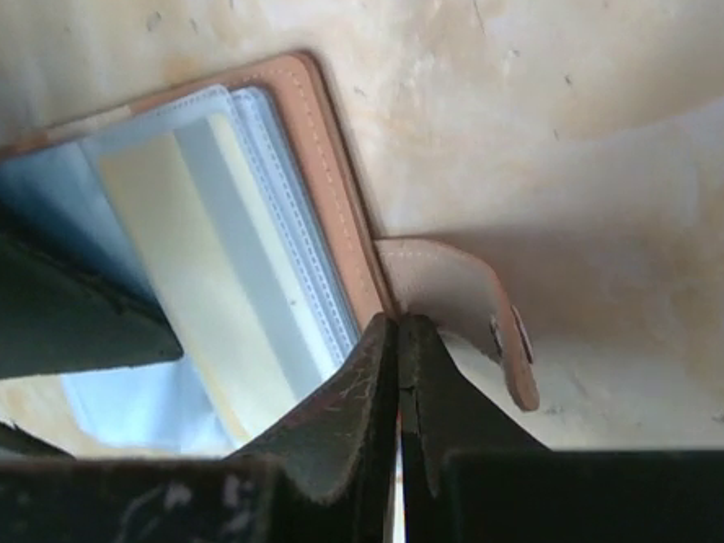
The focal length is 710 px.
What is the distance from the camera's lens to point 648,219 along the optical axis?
4.32 inches

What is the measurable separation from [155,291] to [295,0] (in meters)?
0.09

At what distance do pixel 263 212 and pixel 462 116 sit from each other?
0.167ft

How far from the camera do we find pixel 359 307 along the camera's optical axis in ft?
0.50

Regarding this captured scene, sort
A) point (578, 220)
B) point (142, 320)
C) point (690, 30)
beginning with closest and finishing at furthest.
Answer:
point (690, 30), point (578, 220), point (142, 320)

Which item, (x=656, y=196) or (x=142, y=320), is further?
(x=142, y=320)

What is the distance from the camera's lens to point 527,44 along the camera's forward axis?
10.9cm

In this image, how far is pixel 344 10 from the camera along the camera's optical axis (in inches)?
5.03

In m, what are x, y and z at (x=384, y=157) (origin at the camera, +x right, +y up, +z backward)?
(0.004, 0.022, -0.137)

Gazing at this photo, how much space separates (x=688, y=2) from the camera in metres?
0.09

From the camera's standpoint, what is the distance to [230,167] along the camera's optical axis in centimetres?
15.1

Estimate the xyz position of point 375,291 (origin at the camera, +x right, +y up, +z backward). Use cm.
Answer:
(0.3, -0.4, -14.8)

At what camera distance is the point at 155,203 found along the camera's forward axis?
174 mm

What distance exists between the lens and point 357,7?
0.13 meters

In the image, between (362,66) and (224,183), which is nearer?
(362,66)

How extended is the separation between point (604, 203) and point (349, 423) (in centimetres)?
5.6

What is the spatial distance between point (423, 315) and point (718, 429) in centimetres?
5.8

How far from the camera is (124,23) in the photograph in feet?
0.55

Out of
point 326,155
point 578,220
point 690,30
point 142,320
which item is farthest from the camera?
point 142,320

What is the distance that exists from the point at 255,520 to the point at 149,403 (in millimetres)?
213

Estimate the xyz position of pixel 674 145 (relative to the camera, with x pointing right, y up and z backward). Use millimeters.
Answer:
(47, 19, -102)
